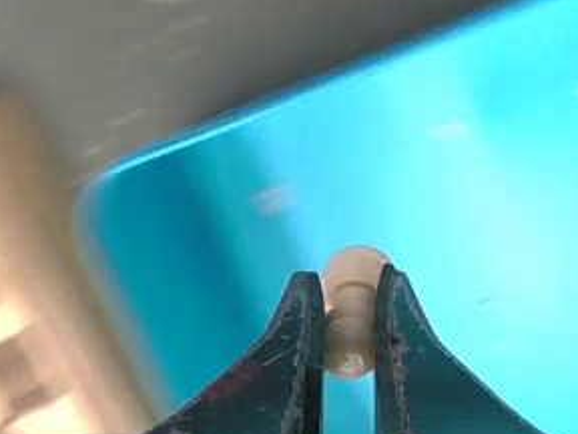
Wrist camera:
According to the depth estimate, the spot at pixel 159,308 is 0.264 meters from the camera.
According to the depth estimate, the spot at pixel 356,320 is 0.118 meters from the camera.
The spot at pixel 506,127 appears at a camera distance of 0.249 meters.
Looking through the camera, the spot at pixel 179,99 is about 0.287 meters away.
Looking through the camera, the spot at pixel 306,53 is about 0.266 meters away.
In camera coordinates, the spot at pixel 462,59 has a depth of 0.247 meters.
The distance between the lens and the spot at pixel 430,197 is 0.265 meters.
